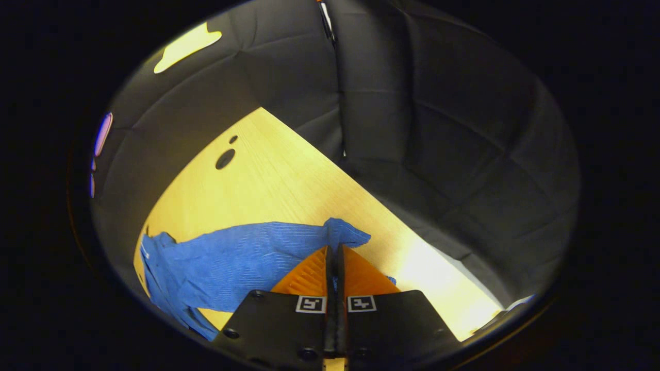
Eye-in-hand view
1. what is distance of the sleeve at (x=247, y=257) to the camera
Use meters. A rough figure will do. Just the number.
0.16
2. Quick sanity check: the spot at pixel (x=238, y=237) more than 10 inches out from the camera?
no
